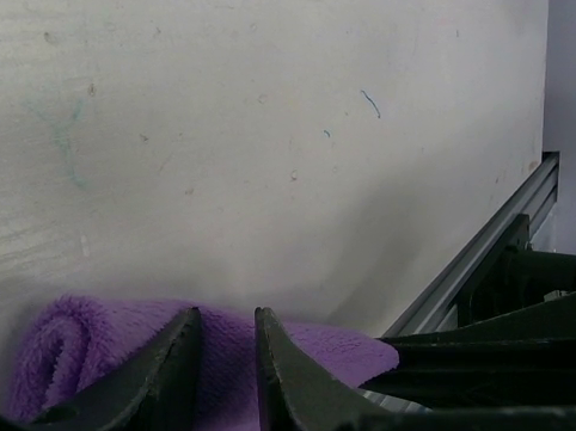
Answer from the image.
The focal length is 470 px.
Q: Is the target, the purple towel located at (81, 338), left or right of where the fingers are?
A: Left.
